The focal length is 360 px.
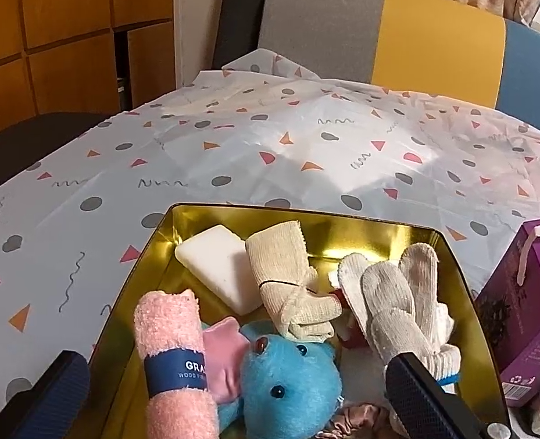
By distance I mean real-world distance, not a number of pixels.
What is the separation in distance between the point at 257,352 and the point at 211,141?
0.425 meters

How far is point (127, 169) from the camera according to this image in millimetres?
498

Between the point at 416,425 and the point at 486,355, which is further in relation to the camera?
the point at 486,355

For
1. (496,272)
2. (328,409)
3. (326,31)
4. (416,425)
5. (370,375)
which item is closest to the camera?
(416,425)

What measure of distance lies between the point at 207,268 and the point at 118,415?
0.147 meters

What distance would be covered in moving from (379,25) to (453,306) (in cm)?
91.2

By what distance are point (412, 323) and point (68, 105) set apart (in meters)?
1.157

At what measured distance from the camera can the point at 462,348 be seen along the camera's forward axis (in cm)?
25.5

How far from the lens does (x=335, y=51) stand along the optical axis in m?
0.978

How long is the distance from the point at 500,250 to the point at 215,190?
400mm

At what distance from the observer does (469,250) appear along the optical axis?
40.7cm

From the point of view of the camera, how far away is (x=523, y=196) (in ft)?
1.833

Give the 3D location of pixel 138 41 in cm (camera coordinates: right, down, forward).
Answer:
(-48.3, -69.4, 118.2)

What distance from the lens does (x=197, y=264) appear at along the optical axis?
31.4cm

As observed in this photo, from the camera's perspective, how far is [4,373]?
21.9cm

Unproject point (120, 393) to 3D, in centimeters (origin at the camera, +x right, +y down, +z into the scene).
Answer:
(-10.9, 12.8, 22.4)

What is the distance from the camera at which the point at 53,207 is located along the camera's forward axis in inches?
16.57

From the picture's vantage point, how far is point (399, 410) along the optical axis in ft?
0.316

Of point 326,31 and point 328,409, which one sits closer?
point 328,409

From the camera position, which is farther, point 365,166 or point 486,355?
point 365,166

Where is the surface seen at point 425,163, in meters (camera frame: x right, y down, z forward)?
(0.276, -0.102, 0.589)

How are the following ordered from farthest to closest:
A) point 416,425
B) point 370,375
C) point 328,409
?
point 370,375 > point 328,409 > point 416,425

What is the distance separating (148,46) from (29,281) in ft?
4.051
